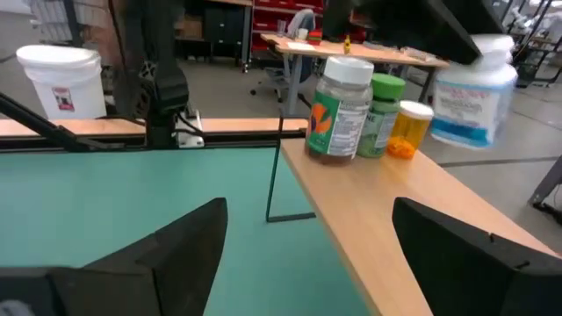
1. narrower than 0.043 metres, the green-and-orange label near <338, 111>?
No
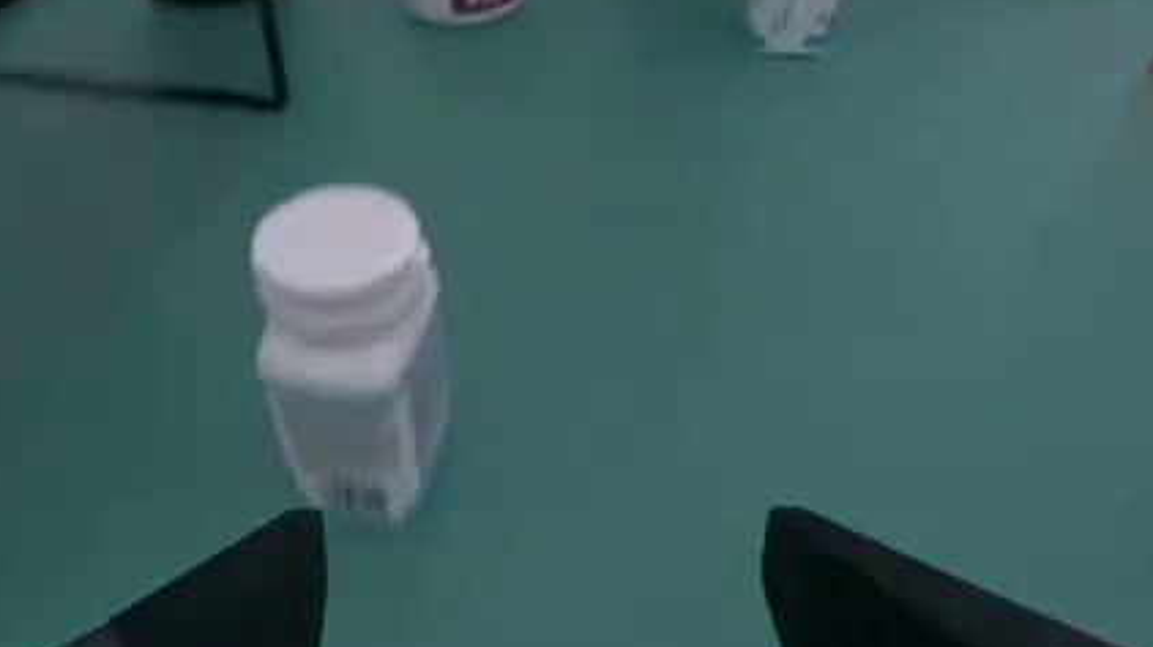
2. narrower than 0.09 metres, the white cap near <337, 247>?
Yes
